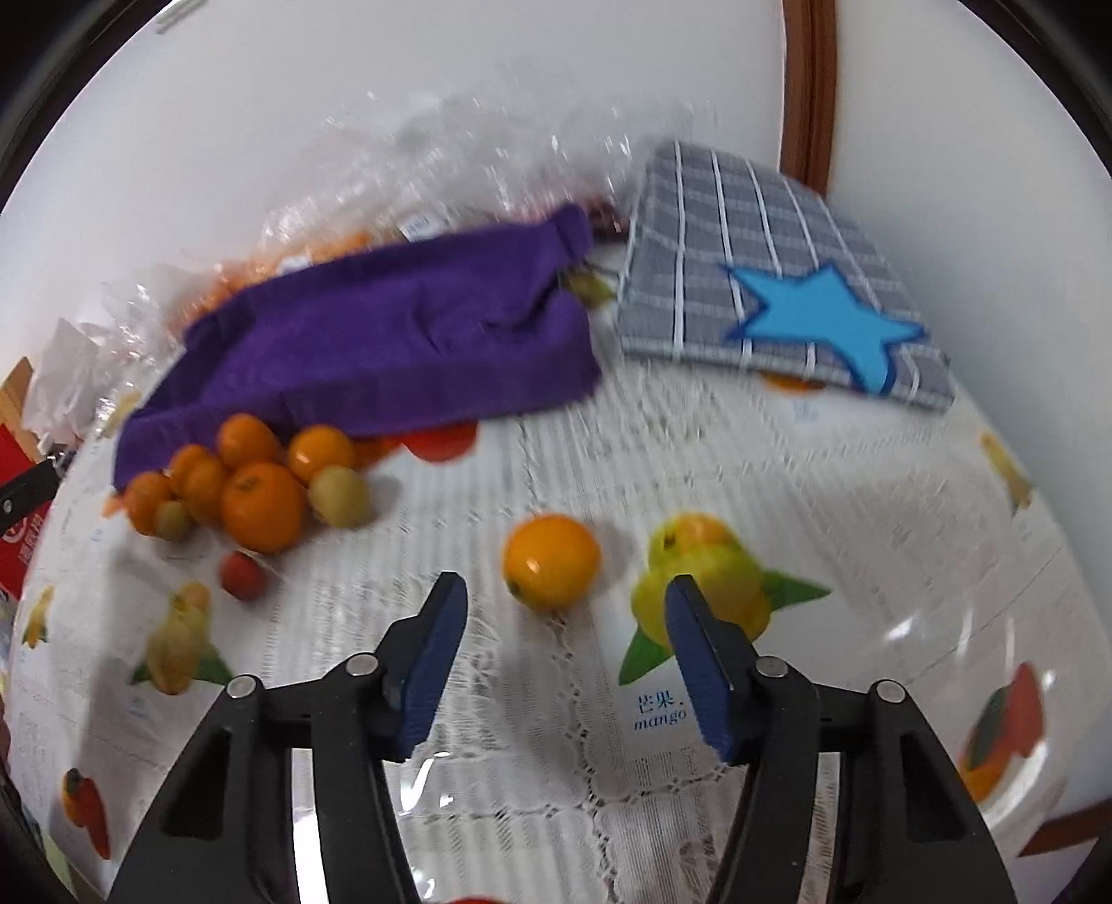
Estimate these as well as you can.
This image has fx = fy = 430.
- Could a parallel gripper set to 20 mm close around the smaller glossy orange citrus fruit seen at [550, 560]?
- No
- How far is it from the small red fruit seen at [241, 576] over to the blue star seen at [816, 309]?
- About 364 mm
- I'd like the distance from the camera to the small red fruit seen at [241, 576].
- About 145 mm
